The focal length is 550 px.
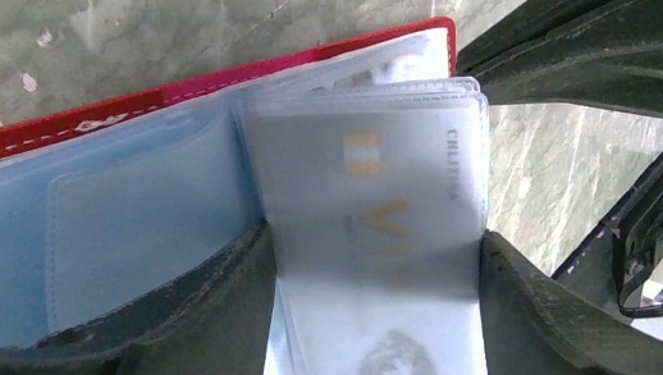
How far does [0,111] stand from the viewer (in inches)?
4.47

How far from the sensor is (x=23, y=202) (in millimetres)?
114

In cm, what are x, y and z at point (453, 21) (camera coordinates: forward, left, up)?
(18.9, -4.3, 5.8)

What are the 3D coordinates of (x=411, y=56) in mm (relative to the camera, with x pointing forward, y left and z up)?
(170, -25, 41)

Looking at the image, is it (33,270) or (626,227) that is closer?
(33,270)

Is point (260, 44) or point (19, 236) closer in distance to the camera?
point (19, 236)

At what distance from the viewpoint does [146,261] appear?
131 millimetres

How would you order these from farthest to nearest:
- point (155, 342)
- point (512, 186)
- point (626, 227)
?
point (626, 227) > point (512, 186) > point (155, 342)

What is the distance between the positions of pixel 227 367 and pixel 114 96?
6.4cm

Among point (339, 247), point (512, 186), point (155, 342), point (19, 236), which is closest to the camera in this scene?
point (155, 342)

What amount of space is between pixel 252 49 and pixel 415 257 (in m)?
0.07

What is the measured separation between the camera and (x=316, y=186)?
5.21 inches

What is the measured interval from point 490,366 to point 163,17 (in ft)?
0.34

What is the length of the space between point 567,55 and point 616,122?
0.708 ft

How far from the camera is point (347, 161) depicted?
12.8 cm

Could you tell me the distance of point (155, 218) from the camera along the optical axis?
0.422 ft

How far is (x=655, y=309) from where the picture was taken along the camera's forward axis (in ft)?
1.24

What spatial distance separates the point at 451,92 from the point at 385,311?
0.197 ft

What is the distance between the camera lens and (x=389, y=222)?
13.2cm

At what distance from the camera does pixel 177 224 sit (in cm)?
13.2

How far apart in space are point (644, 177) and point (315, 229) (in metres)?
0.31

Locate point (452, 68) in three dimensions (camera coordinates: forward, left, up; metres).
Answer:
(0.188, -0.042, 0.041)

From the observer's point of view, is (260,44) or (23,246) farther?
(260,44)
